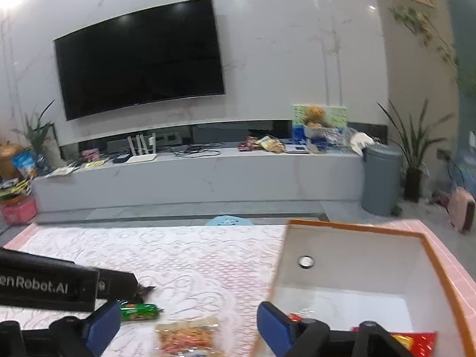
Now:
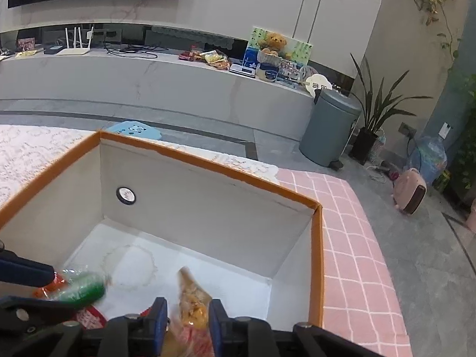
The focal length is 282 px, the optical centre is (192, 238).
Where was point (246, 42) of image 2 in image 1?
[289, 121]
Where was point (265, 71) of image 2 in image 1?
[316, 144]
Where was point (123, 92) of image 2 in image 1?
[198, 191]
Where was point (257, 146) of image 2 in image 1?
[328, 214]
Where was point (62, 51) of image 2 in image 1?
[130, 159]
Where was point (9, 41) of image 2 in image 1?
[73, 153]
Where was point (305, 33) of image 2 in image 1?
[336, 97]
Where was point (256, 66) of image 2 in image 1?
[306, 142]
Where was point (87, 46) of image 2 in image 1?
[153, 151]
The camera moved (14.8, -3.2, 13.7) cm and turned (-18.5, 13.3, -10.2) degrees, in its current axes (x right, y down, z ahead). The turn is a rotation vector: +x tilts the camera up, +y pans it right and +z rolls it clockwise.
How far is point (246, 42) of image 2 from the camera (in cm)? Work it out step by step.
Same point in image 1: (289, 121)
Lens distortion: too large to triangulate
Depth by eye ≈ 139.4 cm
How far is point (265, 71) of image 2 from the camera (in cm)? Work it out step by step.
Same point in image 1: (316, 144)
Lens distortion: too large to triangulate
Depth by eye ≈ 133.2 cm
